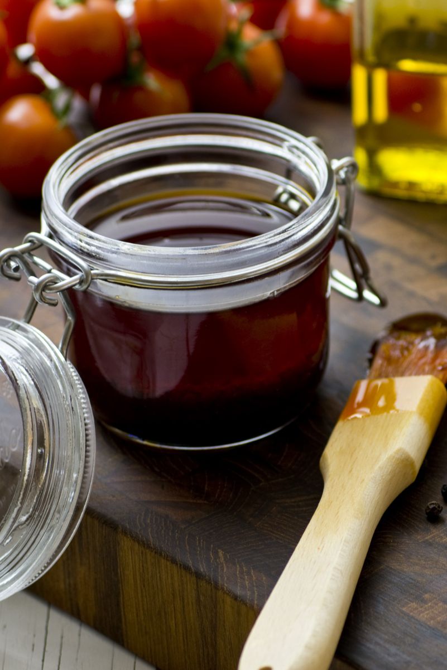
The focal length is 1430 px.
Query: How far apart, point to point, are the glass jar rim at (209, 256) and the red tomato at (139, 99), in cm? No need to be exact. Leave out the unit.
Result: 21
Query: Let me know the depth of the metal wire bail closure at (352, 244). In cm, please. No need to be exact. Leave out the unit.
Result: 50
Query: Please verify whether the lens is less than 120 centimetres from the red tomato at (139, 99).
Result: Yep
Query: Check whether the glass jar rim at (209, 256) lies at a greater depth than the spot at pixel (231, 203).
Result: Nope
